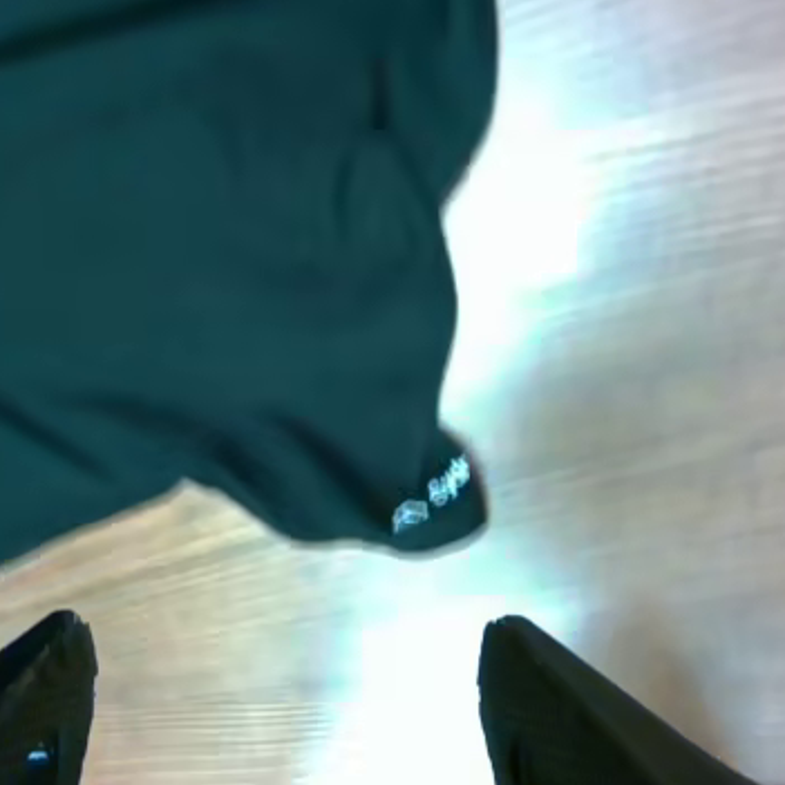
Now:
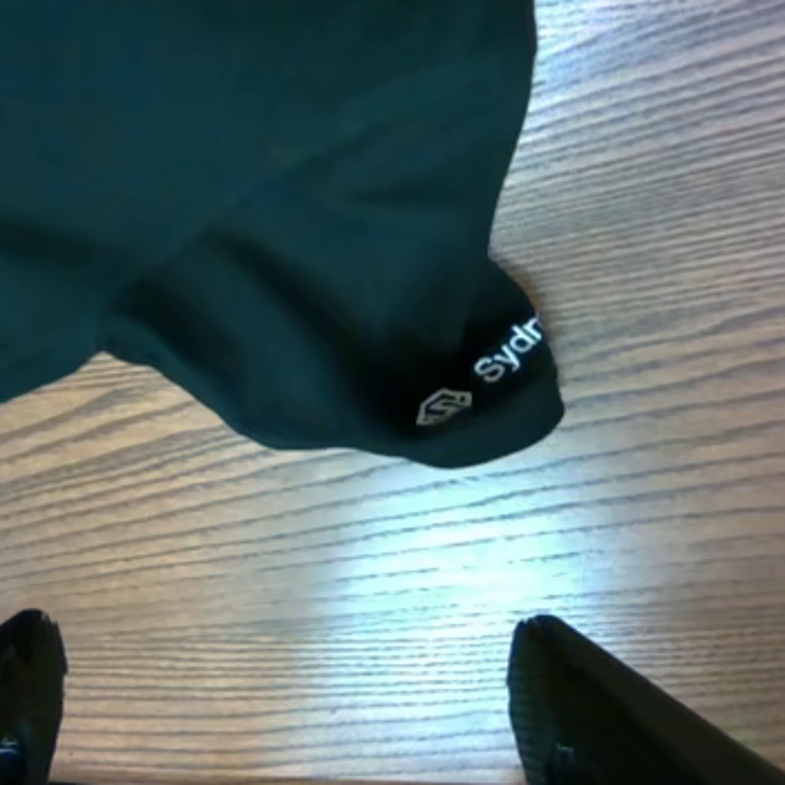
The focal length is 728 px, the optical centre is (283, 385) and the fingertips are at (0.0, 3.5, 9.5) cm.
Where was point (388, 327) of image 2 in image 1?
[375, 466]
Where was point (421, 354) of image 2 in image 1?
[397, 484]
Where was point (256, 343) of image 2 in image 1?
[290, 475]
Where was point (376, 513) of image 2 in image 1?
[370, 597]
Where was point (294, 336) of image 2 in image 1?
[316, 474]
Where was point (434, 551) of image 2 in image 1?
[409, 624]
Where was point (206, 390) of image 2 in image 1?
[257, 505]
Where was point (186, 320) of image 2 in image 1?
[245, 461]
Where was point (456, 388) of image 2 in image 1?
[417, 499]
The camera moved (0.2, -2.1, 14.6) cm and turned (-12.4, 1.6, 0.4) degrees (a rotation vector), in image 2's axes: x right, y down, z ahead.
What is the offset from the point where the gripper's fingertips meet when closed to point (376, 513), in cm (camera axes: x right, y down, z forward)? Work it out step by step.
In image 1: (370, 597)
Lens distortion: small
With the camera's turn undone = (370, 597) rotated by (12.4, -1.6, -0.4) degrees = (347, 433)
Disparity in y = 433 - 513 = -80 px
Pixels from centre = 433 - 385 = 48 px
Depth = (focal length · move down - pixels from centre · move ahead) / disparity = (728 · (-2.1) - 48 · 14.6) / (-80) = (-1528.8 - 700.8) / (-80) = -2229.6 / (-80) = 27.9 cm
Right of the camera = (x - centre x) · depth / focal length = (376 - 283) · 27.9 / 728 = 3.6 cm
Down from the camera = (y - centre y) · depth / focal length = (513 - 385) · 27.9 / 728 = 4.9 cm
Offset = (right, down, depth) - fingertips = (3.6, 4.9, 27.9) - (0.0, 3.5, 9.5) = (3.6, 1.4, 18.4) cm
Would the fingertips close on that exact spot? no
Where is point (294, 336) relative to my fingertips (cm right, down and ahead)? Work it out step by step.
In image 1: (316, 474)
Lens distortion: small, but the shift is too small to rely on once the turn is undone
Depth by eye ≈ 25.7 cm
Right of the camera = (x - centre x) · depth / focal length = (294 - 283) · 25.7 / 728 = 0.4 cm
Down from the camera = (y - centre y) · depth / focal length = (336 - 385) · 25.7 / 728 = -1.7 cm
Offset = (right, down, depth) - fingertips = (0.4, -1.7, 25.7) - (0.0, 3.5, 9.5) = (0.4, -5.2, 16.2) cm
Would the fingertips close on that exact spot? no
